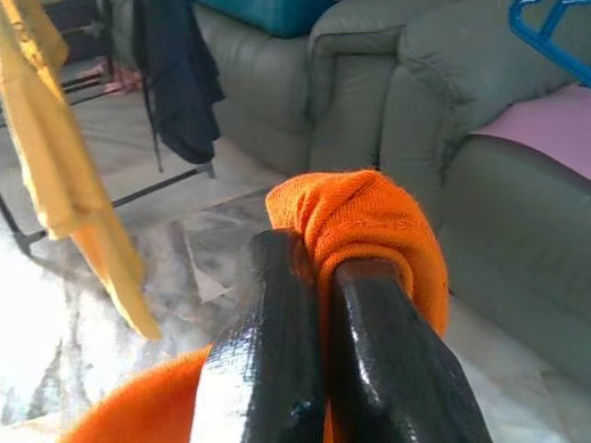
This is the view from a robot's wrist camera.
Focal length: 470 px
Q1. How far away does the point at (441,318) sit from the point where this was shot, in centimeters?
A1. approximately 9.7 cm

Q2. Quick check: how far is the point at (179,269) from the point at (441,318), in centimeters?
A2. approximately 107.5 cm

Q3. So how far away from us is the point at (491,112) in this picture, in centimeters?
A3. approximately 81.1 cm

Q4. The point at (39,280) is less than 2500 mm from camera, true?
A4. yes

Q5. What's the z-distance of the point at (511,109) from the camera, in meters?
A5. approximately 0.845 m

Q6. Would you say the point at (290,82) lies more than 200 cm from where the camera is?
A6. no

